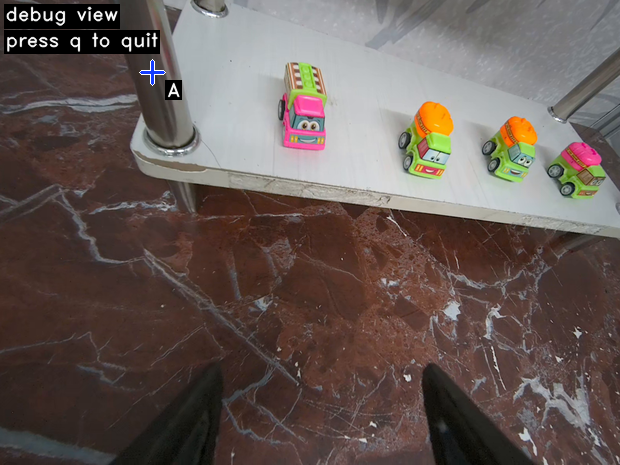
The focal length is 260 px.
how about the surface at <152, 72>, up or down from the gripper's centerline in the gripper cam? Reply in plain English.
In the wrist camera image, pointing straight at the surface at <152, 72> requires the gripper to move up.
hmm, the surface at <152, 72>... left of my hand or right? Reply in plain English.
Aligning the TCP with the surface at <152, 72> requires a shift to the left.
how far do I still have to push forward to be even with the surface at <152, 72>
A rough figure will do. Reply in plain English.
Only counting the approach direction, the surface at <152, 72> is forward of the fingertip plane by 3 in.
